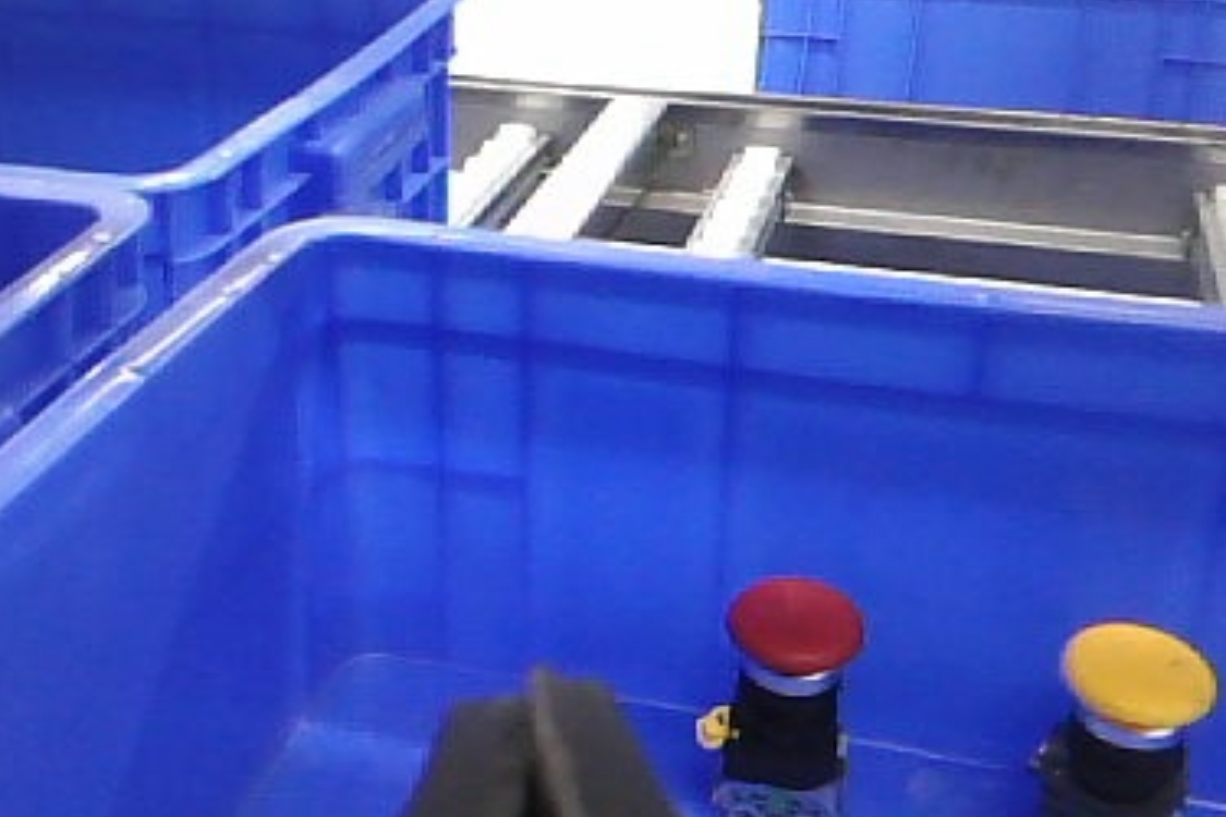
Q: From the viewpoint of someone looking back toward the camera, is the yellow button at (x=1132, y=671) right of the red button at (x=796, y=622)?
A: no
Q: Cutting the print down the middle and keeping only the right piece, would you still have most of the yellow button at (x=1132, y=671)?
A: yes
